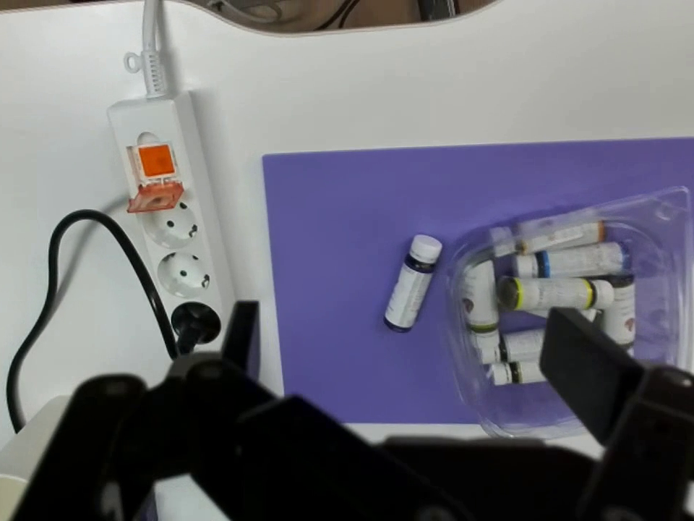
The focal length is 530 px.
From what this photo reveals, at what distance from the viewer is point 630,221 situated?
1.369 ft

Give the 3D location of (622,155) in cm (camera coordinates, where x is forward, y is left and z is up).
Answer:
(40.2, -19.9, 7.6)

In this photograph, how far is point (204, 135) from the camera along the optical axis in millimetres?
394

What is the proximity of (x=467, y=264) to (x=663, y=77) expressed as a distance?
0.596 feet

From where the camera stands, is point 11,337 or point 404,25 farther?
point 11,337

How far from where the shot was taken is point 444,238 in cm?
42.9

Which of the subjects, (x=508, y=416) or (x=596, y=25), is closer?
(x=596, y=25)

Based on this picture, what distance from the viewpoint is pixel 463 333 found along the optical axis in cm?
45.3

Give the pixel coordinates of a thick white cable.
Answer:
(151, 32)

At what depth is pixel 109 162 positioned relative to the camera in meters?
0.400

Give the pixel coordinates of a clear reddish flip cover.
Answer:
(157, 197)

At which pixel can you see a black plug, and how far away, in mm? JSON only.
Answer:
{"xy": [196, 321], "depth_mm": 421}

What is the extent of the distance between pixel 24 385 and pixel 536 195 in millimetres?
498

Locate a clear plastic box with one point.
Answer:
(671, 289)

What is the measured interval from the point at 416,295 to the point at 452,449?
1.096ft

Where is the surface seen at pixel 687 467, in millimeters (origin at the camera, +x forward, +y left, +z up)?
(87, -53, -32)

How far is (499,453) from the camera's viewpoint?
3.80 inches

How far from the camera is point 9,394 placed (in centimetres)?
49.9

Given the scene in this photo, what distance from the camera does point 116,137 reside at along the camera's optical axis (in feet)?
1.163

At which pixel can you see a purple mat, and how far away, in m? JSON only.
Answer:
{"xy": [339, 216], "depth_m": 0.423}

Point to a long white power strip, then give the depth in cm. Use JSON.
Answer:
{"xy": [203, 189], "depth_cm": 39.2}

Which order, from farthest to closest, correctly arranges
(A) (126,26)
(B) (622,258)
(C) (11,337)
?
(C) (11,337) > (B) (622,258) > (A) (126,26)

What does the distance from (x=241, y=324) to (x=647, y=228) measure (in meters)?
0.385
